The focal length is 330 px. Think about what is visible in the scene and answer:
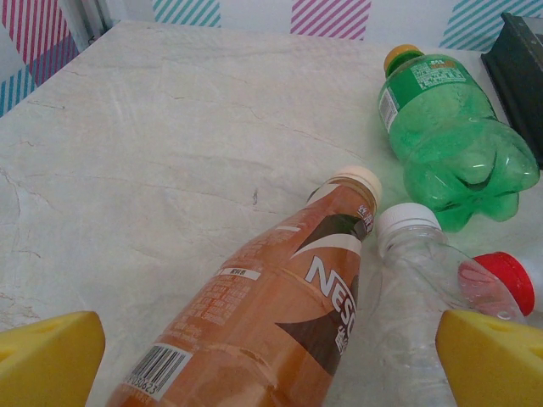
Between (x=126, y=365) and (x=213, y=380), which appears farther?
(x=126, y=365)

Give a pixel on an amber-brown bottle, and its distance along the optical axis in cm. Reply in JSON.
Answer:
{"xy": [280, 315], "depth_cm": 10.3}

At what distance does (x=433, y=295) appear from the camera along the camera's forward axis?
143mm

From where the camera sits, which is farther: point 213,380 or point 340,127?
point 340,127

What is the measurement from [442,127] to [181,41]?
303mm

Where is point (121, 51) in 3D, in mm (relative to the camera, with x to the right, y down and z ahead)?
(-154, -164, 352)

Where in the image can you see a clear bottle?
(416,271)

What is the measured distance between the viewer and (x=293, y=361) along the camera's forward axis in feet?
0.316

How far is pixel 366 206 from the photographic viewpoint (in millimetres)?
169

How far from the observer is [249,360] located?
0.092m

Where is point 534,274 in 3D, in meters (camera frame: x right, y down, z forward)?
(0.118, 0.031, 0.145)

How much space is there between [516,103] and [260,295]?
289 mm

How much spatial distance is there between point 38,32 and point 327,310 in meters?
0.438

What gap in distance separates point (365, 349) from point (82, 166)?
0.214 m

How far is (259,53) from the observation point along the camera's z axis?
1.152 ft

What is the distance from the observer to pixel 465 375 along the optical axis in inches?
3.20

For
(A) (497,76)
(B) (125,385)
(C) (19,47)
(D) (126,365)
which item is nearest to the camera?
(B) (125,385)

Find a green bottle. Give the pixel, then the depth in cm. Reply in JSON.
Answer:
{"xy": [445, 127], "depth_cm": 18.0}

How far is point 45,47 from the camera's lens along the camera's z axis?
14.88 inches

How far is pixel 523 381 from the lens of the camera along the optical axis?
0.209 feet
